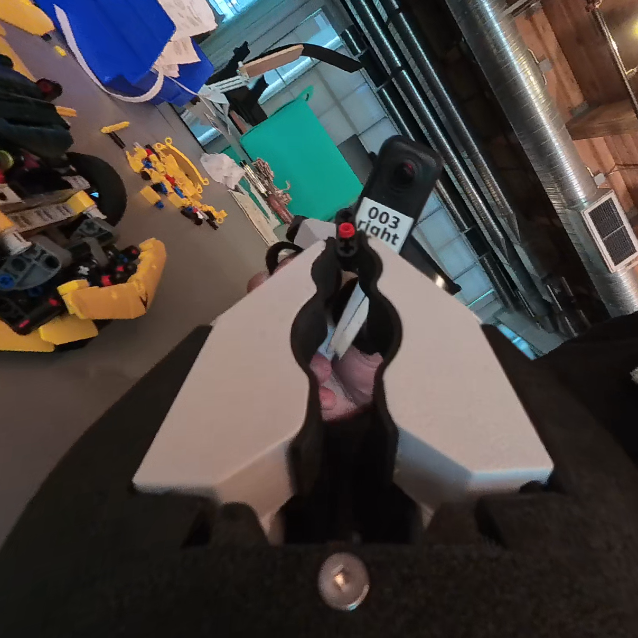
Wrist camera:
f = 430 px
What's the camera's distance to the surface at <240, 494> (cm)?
6.8 cm
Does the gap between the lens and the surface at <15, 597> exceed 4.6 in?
no
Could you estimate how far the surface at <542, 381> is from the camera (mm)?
79 mm
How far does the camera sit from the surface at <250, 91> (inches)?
144.4 in
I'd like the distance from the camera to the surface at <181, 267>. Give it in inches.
13.8 in
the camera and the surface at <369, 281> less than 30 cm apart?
yes
